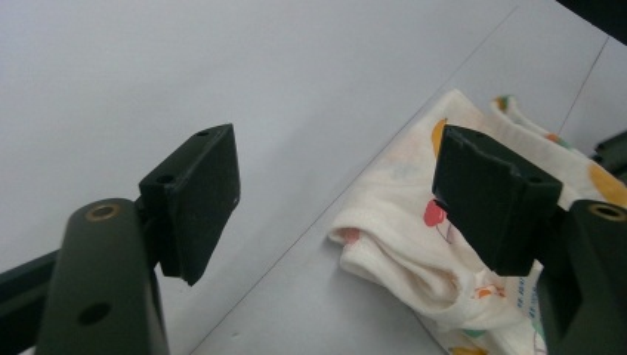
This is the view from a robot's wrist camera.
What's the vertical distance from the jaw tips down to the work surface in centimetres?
The tips are 7 cm up.

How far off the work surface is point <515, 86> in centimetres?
Its height is 0 cm.

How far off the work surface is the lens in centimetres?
It's 16 cm up.

